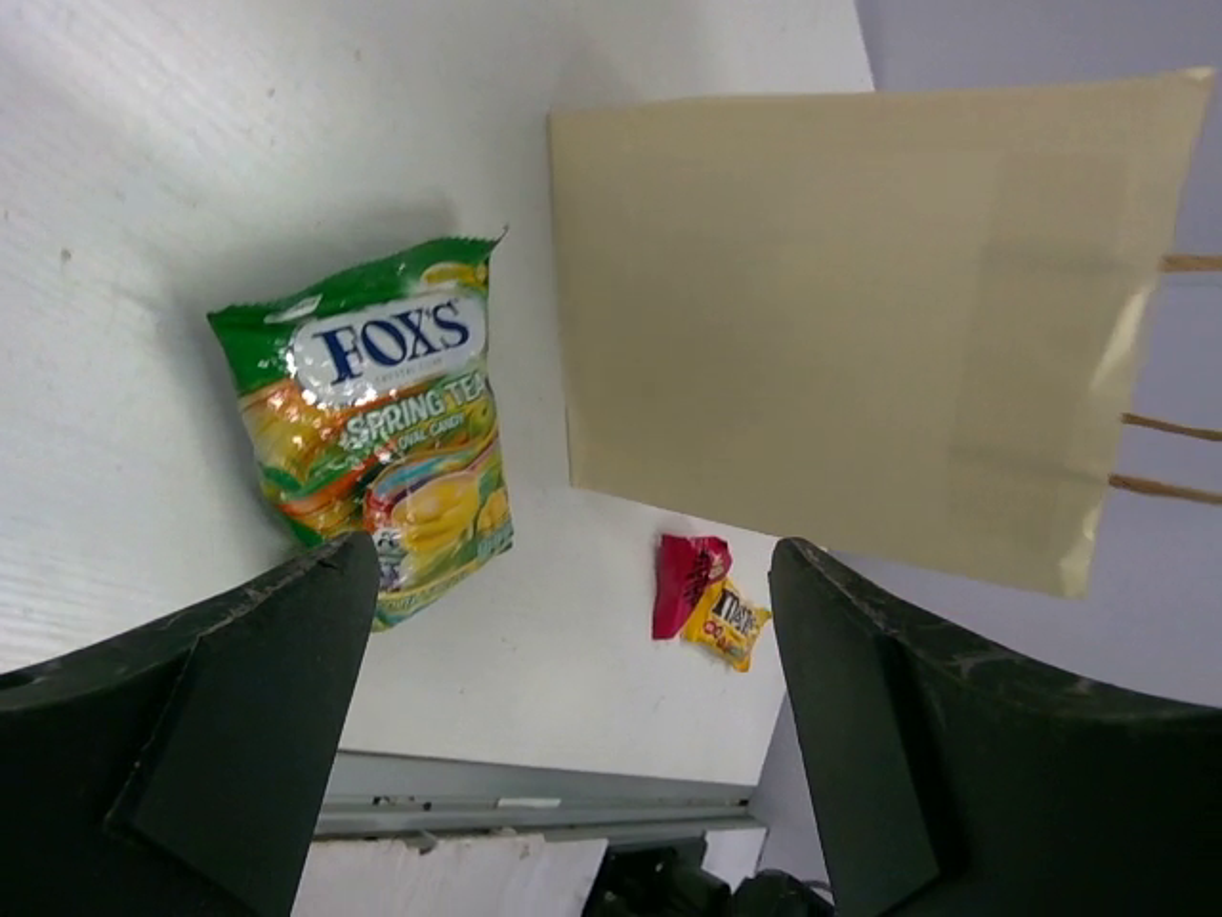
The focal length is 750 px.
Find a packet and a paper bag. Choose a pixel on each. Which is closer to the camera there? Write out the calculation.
Packet: at (367, 405), depth ≈ 28.3 cm
Paper bag: at (850, 314), depth ≈ 31.3 cm
Comparison: 28.3 < 31.3
Closer: packet
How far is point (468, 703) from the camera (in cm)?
41.6
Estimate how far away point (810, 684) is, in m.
0.119
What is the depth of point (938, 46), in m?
0.701
